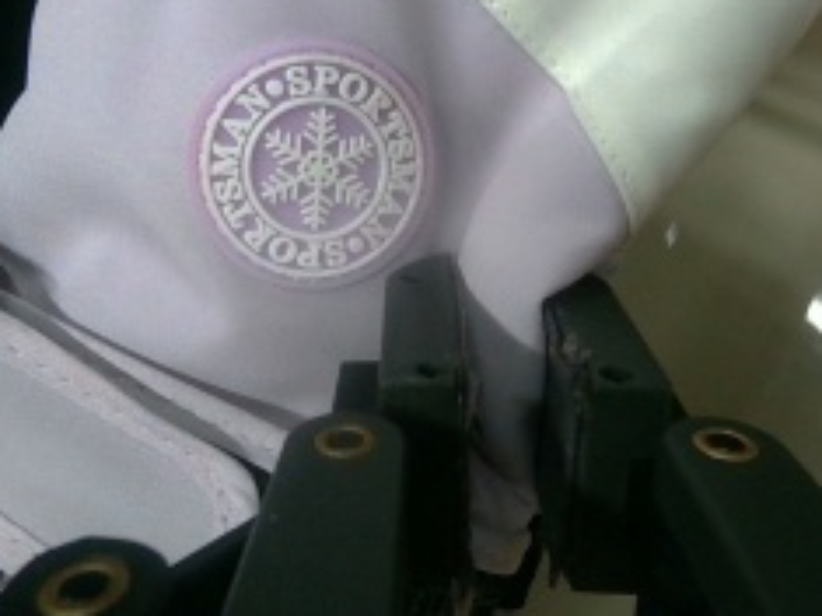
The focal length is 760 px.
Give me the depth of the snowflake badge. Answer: 90 mm.
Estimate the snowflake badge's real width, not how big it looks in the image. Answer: 27 mm.
